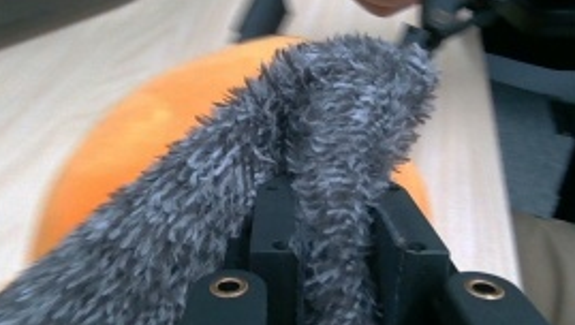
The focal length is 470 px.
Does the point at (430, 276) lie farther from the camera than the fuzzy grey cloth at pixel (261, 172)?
No.
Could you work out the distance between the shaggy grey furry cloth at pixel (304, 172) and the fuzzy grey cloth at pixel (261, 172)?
0.9 centimetres.
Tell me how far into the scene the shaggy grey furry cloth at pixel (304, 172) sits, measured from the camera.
9.2 centimetres.
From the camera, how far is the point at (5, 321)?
7.4 centimetres.
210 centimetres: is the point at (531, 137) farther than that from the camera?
No.
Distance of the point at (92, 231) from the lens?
8.4 centimetres.
